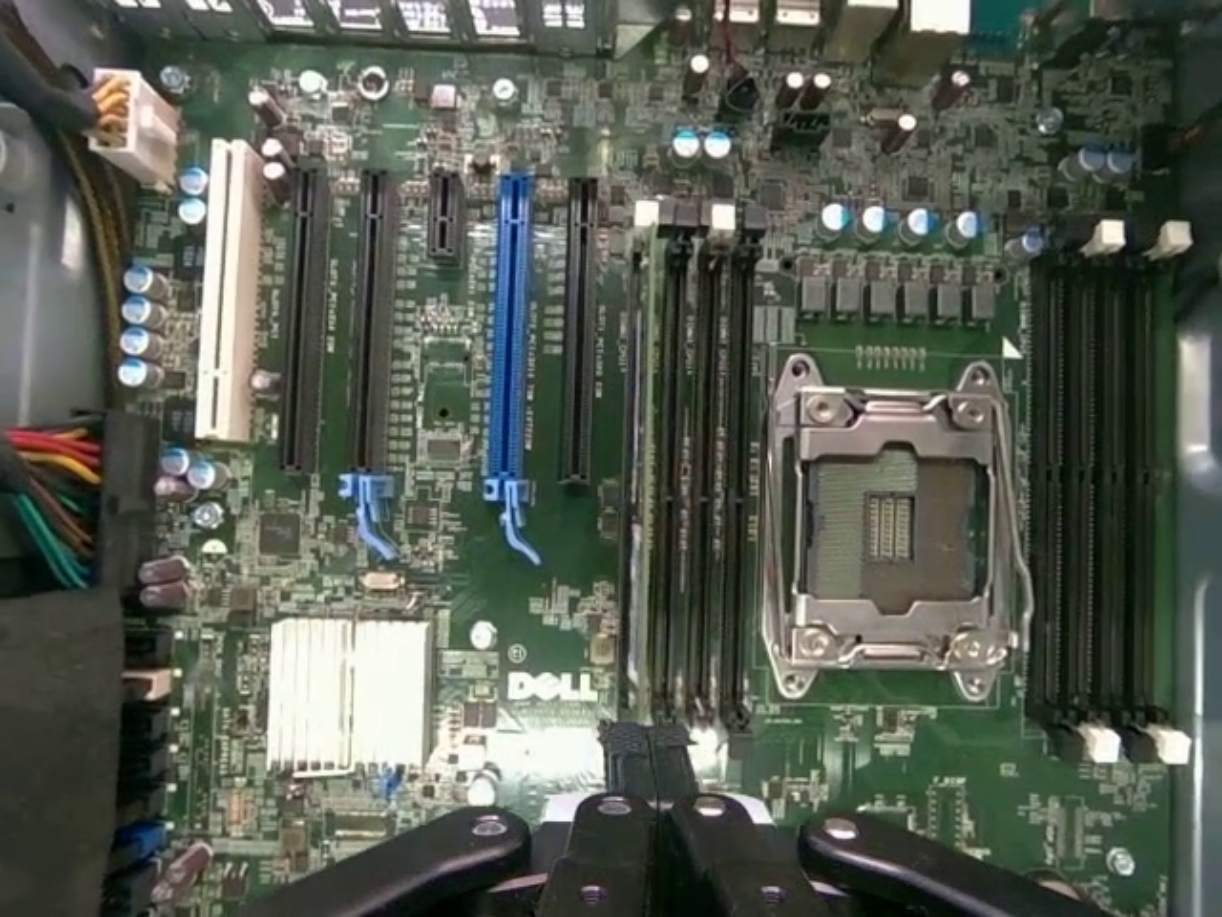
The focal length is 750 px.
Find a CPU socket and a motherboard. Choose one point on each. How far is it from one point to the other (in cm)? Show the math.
CPU socket: pixel (892, 554), depth ≈ 22.7 cm
Motherboard: pixel (701, 381), depth ≈ 22.8 cm
Difference across the image ≈ 7.8 cm
Depth difference = 22.8 - 22.7 = 0.1 cm
Straight-line distance = √(difference across the image² + depth difference²) = √(7.8² + 0.1²) = 7.8 cm
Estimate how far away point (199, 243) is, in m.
0.223
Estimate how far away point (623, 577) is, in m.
0.226
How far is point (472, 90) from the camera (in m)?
0.231
